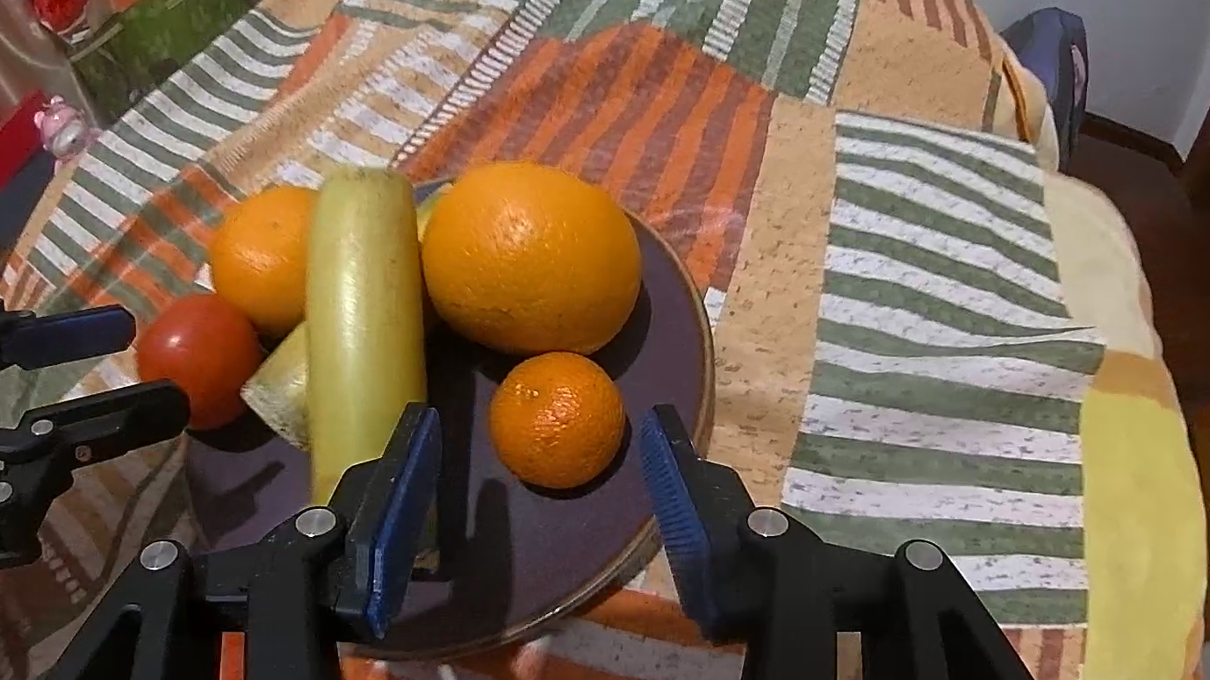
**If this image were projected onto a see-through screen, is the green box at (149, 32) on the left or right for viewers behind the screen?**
right

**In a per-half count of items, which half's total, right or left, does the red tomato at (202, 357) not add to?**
right

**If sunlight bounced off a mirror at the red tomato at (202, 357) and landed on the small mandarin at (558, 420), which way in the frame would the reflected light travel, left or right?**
right

